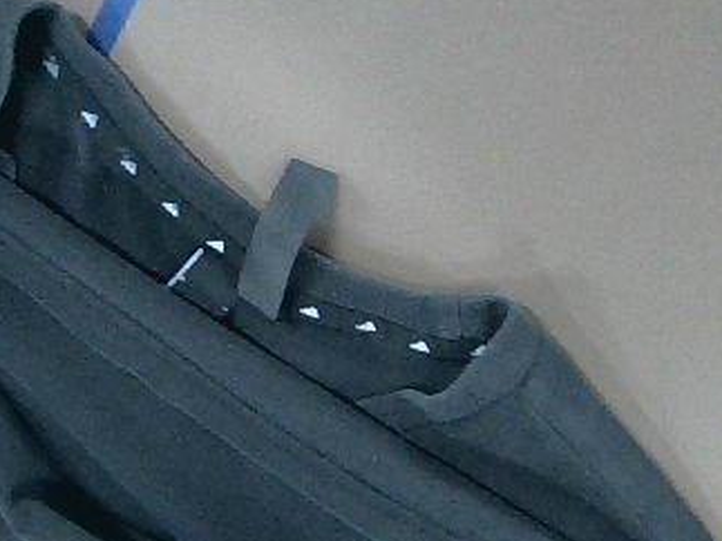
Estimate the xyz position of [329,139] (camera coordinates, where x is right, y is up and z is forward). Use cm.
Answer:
(-1.0, 4.1, 32.7)

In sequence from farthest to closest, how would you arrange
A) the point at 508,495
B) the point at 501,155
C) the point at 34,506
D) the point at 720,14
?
the point at 34,506 → the point at 508,495 → the point at 501,155 → the point at 720,14

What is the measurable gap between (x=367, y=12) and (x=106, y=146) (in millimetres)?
101

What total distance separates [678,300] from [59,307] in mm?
210

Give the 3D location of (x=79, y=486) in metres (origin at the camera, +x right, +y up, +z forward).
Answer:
(-0.109, -0.084, 0.392)

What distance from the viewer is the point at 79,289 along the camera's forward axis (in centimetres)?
36.1

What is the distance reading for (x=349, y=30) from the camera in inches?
12.35

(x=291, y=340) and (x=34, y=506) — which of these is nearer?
(x=291, y=340)

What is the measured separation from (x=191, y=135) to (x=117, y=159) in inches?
1.13

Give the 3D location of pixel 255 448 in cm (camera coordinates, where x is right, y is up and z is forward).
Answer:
(-3.8, -6.4, 36.6)

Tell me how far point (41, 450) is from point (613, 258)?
22.7 centimetres

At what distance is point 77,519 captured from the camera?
0.391 m

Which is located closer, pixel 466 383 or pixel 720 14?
pixel 720 14

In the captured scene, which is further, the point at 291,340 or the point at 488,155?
the point at 291,340

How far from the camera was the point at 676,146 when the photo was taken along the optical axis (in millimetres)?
303

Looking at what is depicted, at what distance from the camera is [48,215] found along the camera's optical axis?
0.353 metres

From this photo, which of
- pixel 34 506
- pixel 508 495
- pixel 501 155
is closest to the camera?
pixel 501 155

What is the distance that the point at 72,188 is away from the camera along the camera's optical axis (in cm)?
35.4

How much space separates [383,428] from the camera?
13.77 inches

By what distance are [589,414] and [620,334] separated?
2.7 cm

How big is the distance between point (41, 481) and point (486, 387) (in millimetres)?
181

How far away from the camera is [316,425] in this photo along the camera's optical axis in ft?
1.158

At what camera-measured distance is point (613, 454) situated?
0.332m
